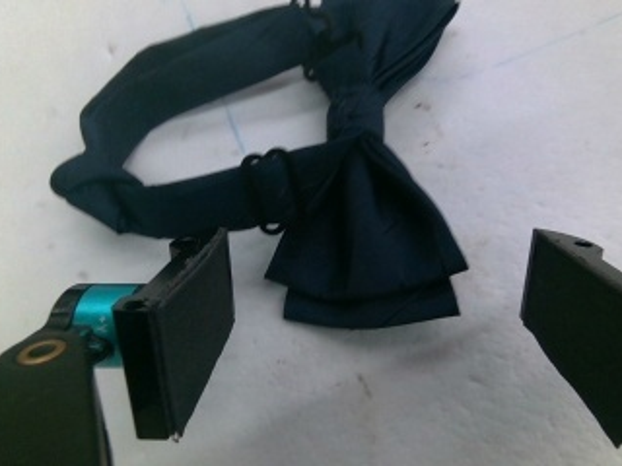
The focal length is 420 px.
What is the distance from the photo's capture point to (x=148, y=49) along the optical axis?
0.134 metres

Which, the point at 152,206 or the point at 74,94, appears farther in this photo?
the point at 74,94

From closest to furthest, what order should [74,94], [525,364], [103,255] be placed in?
[525,364] → [103,255] → [74,94]

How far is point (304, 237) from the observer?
0.377 feet

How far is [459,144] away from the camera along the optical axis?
0.129 metres

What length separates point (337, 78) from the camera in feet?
0.403

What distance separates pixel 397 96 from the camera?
13.8 centimetres

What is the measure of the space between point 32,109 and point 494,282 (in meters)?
0.168

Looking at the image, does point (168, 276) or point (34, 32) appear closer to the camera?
point (168, 276)

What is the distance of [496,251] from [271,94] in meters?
0.089

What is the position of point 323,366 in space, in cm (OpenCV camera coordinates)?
(0.4, 3.6, 11.3)

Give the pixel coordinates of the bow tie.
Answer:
(352, 218)

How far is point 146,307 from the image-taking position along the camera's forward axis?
0.066 metres

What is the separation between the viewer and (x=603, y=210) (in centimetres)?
11.6

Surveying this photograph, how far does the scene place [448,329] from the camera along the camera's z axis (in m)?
0.112

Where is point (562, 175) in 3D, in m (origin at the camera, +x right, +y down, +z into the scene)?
(0.075, -0.017, 0.121)

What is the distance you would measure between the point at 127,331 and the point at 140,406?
0.043 ft

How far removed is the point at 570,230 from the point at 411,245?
0.164 feet
